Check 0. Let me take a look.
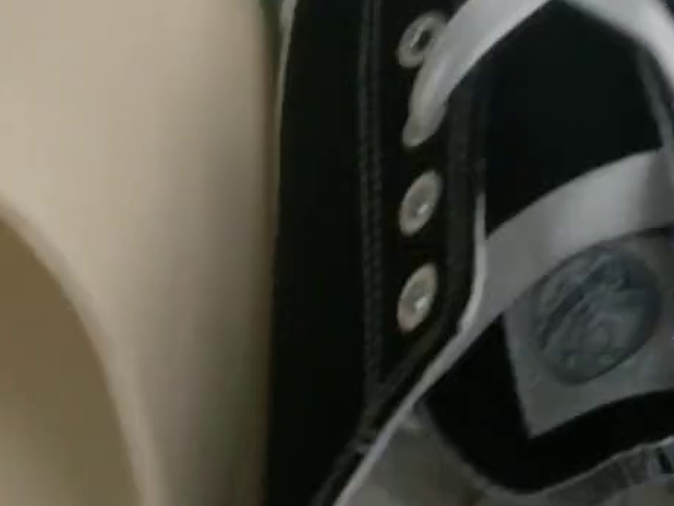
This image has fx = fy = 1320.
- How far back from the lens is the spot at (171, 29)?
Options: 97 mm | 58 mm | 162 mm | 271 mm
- 271 mm
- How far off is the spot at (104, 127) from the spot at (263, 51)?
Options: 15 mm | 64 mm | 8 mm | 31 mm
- 64 mm
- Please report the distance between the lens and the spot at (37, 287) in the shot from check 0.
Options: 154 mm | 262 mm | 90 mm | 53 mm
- 262 mm
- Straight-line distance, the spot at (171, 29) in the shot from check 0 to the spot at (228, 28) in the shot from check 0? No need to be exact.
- 17 mm
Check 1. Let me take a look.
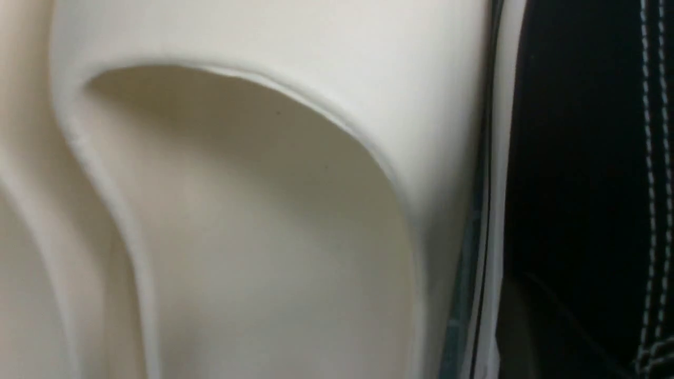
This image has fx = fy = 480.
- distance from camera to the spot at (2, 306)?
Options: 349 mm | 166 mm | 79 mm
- 166 mm
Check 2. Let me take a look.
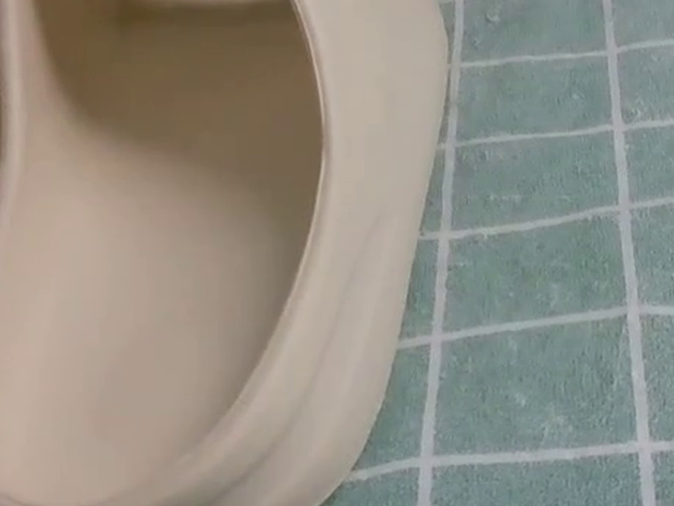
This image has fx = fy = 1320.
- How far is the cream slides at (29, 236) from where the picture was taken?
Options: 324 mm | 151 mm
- 324 mm
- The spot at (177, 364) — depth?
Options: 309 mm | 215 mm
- 309 mm
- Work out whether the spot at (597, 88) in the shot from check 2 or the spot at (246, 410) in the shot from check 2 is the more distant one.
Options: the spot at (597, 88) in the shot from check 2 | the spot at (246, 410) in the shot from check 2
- the spot at (597, 88) in the shot from check 2
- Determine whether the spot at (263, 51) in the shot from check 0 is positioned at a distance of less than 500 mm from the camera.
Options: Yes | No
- Yes
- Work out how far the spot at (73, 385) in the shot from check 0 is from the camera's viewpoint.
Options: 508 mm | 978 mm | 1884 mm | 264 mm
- 264 mm
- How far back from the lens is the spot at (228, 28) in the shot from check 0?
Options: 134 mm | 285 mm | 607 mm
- 285 mm
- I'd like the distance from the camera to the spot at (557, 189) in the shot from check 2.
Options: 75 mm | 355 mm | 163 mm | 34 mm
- 355 mm
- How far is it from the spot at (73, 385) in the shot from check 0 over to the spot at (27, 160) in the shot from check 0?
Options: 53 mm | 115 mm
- 53 mm
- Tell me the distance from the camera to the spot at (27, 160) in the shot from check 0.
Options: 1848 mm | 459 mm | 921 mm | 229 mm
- 229 mm
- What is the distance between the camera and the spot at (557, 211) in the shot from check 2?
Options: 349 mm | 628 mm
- 349 mm
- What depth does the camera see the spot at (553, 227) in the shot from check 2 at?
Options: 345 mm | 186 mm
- 345 mm
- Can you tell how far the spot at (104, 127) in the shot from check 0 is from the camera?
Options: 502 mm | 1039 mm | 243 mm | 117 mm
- 243 mm
